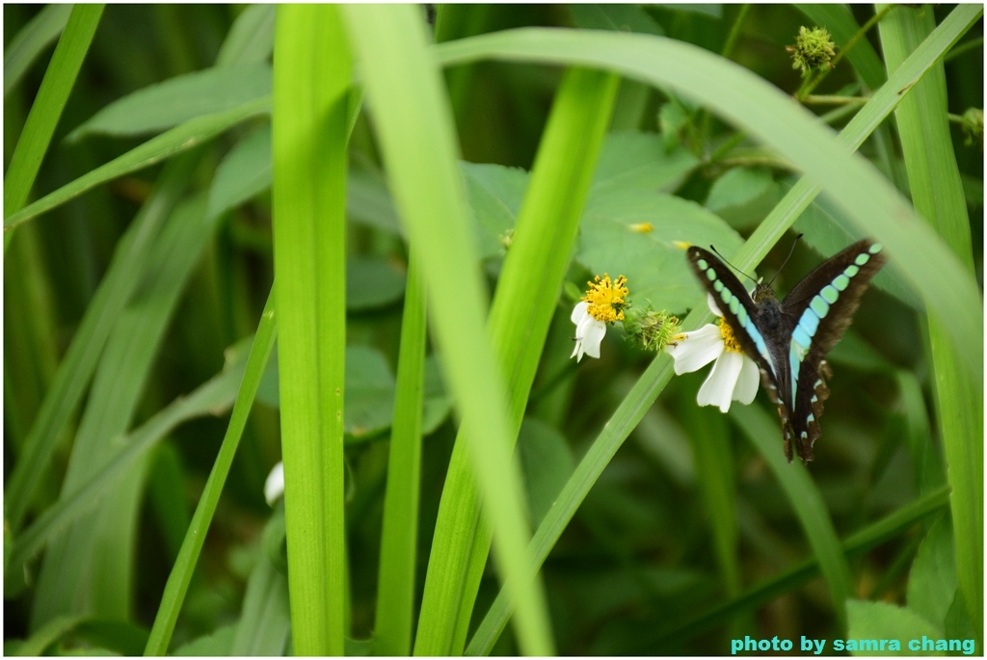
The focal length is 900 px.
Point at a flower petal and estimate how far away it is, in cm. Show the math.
Position in the image: (721, 382)
Edges: (709, 405), (735, 354)
Size in the image = √((735 − 709)² + (405 − 354)²) = 57 px
Actual size ≈ 1.2 cm
Depth = focal length × actual size ÷ size in the image = 900 × 1.2 ÷ 57 = 18.9 cm
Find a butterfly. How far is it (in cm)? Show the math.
Position in the image: (793, 330)
Edges: (789, 462), (808, 275)
Size in the image = √((808 − 789)² + (462 − 275)²) = 188 px
Actual size ≈ 4.1 cm
Depth = focal length × actual size ÷ size in the image = 900 × 4.1 ÷ 188 = 19.6 cm
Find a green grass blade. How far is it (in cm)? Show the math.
Position in the image: (312, 311)
Edges: (306, 5), (317, 651)
Size in the image = √((317 − 306)² + (651 − 5)²) = 646 px
Actual size ≈ 11.8 cm
Depth = focal length × actual size ÷ size in the image = 900 × 11.8 ÷ 646 = 16.4 cm
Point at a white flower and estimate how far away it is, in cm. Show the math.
Position in the image: (724, 359)
Edges: (695, 330), (745, 405)
Size in the image = √((745 − 695)² + (405 − 330)²) = 90 px
Actual size ≈ 1.9 cm
Depth = focal length × actual size ÷ size in the image = 900 × 1.9 ÷ 90 = 19.0 cm
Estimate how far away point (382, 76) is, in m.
0.13
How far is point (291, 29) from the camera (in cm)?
14.9
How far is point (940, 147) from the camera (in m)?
0.20
